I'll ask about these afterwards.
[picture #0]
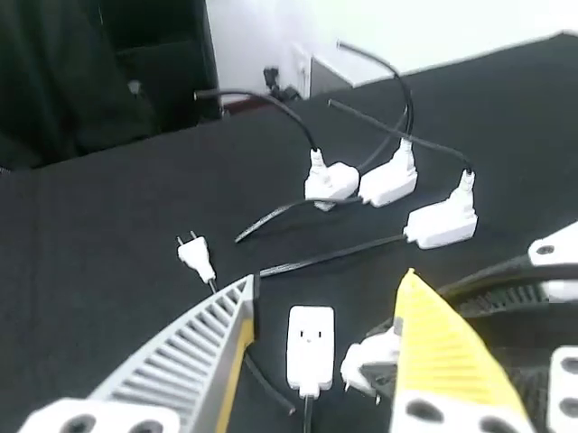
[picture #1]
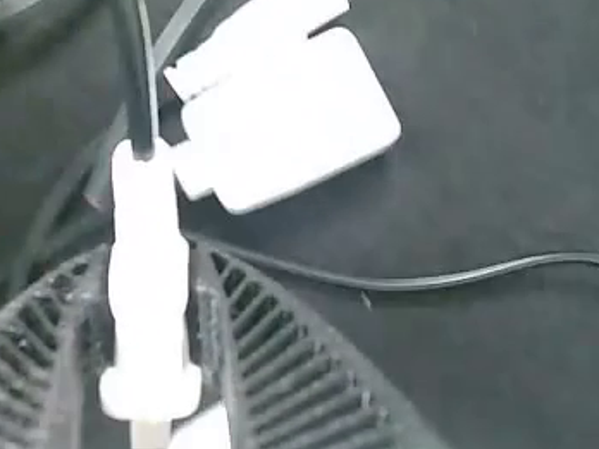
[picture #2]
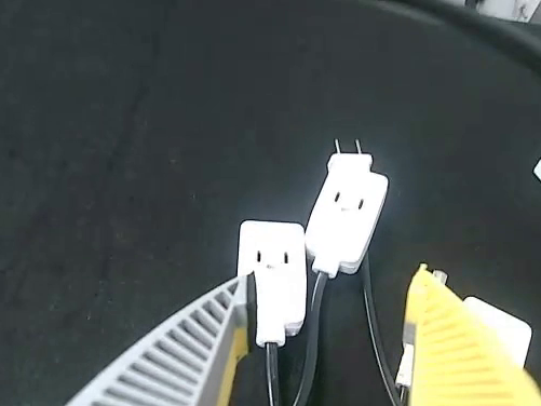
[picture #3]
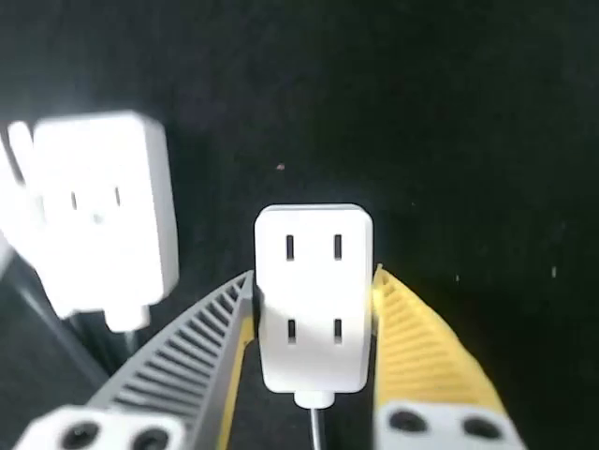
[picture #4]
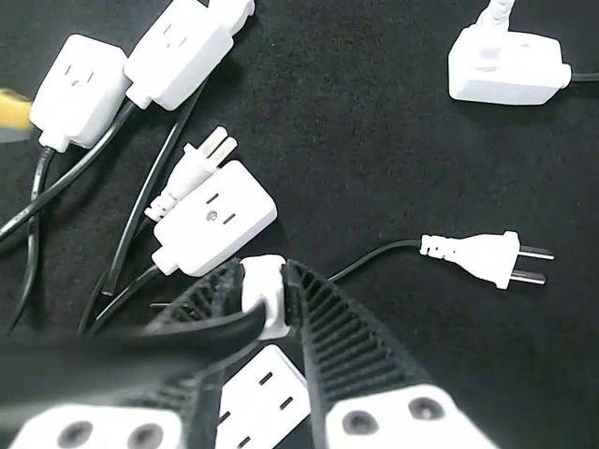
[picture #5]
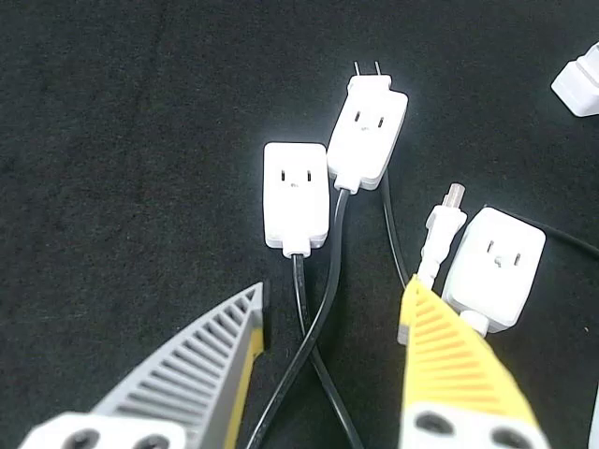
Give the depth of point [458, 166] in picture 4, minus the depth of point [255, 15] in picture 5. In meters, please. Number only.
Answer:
-0.070
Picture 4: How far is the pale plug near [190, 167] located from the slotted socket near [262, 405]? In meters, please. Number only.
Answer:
0.104
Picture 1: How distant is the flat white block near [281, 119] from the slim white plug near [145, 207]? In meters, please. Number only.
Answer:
0.077
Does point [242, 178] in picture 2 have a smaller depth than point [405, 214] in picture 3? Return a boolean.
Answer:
False
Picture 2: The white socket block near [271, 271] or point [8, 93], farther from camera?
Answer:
point [8, 93]
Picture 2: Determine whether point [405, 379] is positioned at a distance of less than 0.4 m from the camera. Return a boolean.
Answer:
True
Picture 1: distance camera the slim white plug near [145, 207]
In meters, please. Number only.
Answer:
0.124
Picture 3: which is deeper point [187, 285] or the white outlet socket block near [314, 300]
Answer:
point [187, 285]
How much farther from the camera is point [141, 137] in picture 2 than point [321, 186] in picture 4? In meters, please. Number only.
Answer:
0.074
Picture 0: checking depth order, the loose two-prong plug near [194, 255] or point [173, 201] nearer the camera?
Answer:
loose two-prong plug near [194, 255]
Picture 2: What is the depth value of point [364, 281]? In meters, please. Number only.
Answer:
0.231
